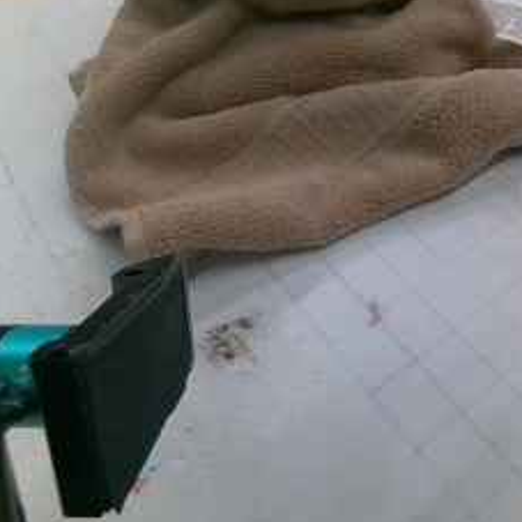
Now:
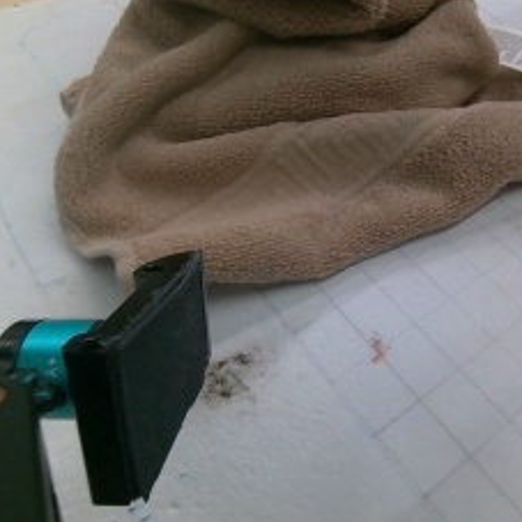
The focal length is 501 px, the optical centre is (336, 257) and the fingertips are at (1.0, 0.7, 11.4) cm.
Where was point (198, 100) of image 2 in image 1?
[201, 77]
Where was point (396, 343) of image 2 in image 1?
[393, 307]
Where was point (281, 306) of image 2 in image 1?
[282, 273]
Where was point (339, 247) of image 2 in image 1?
[336, 214]
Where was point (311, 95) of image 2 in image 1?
[309, 69]
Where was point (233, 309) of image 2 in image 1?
[235, 276]
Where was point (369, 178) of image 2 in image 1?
[366, 147]
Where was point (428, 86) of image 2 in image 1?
[425, 58]
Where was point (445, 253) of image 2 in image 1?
[442, 221]
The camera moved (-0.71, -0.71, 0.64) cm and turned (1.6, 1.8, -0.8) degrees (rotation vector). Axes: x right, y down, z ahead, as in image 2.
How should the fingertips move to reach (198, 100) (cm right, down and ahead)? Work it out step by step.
Match in image 1: (201, 77)
Lens distortion: small
Corrected for the turn = (201, 77) rotated by (-1.6, -1.8, 0.8) degrees = (188, 89)
Disparity in y = 89 - 100 = -11 px
Pixels from centre = 89 - 257 = -168 px
Depth = (focal length * move down - pixels from centre * move ahead) / disparity = (501 * (-0.71) - (-168) * 0.64) / (-11) = (-355.71 - (-107.52)) / (-11) = -248.19 / (-11) = 22.6 cm
Right of the camera = (x - centre x) * depth / focal length = (198 - 336) * 22.6 / 501 = -6.2 cm
Down from the camera = (y - centre y) * depth / focal length = (100 - 257) * 22.6 / 501 = -7.1 cm
From the fingertips = (right, down, depth) - fingertips = (-6.2, -7.1, 22.6) - (1.0, 0.7, 11.4) = (-7.2, -7.8, 11.2) cm
Between the fingers? no
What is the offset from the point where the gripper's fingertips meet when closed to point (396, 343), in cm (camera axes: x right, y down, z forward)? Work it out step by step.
Match in image 1: (393, 307)
Lens distortion: small
Corrected for the turn = (393, 307) rotated by (-1.6, -1.8, 0.8) degrees = (376, 322)
Disparity in y = 322 - 343 = -21 px
Pixels from centre = 322 - 257 = 65 px
Depth = (focal length * move down - pixels from centre * move ahead) / disparity = (501 * (-0.71) - 65 * 0.64) / (-21) = (-355.71 - 41.6) / (-21) = -397.31 / (-21) = 18.9 cm
Right of the camera = (x - centre x) * depth / focal length = (396 - 336) * 18.9 / 501 = 2.3 cm
Down from the camera = (y - centre y) * depth / focal length = (343 - 257) * 18.9 / 501 = 3.2 cm
From the fingertips = (right, down, depth) - fingertips = (2.3, 3.2, 18.9) - (1.0, 0.7, 11.4) = (1.3, 2.5, 7.5) cm
Between the fingers? no
